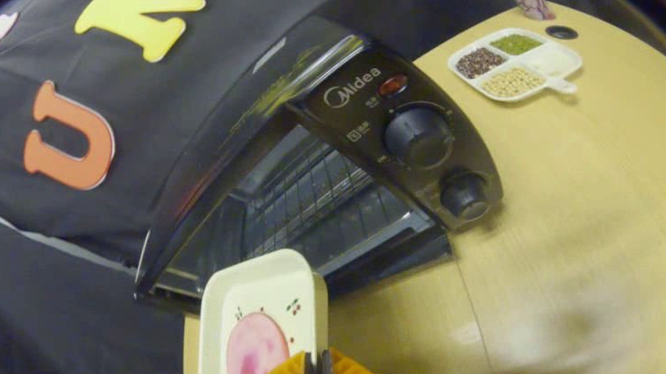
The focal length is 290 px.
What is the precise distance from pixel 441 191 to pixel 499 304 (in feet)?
0.378

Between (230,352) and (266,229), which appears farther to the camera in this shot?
(266,229)

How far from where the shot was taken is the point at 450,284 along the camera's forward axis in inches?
8.92

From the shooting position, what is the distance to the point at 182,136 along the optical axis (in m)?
0.566

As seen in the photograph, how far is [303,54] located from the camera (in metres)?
0.167

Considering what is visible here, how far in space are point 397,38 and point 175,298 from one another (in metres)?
0.603

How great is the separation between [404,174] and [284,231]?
0.230 m

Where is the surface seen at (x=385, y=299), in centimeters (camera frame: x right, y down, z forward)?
(5.4, 12.5, 26.5)

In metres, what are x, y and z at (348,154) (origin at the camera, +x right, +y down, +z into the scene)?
(0.009, -0.022, 0.165)

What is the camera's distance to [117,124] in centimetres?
48.0

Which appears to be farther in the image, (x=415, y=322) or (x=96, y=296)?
(x=96, y=296)

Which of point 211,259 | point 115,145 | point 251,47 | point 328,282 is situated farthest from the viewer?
point 115,145

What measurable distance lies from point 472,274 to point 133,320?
3.194 ft

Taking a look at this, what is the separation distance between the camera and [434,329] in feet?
0.692

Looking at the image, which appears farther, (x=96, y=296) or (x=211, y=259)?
(x=96, y=296)

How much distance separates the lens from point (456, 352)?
184 mm

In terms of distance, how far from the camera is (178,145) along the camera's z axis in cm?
58.0

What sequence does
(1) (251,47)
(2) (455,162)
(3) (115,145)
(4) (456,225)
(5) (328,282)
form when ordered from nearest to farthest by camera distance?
(2) (455,162) → (4) (456,225) → (5) (328,282) → (1) (251,47) → (3) (115,145)

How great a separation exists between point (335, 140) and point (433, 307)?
0.187m

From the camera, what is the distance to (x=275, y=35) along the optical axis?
1.436 feet

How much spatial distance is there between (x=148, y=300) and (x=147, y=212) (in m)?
0.568

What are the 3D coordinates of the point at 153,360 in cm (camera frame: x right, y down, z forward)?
(-61.2, 63.1, 66.2)

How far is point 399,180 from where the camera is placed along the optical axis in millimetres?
178
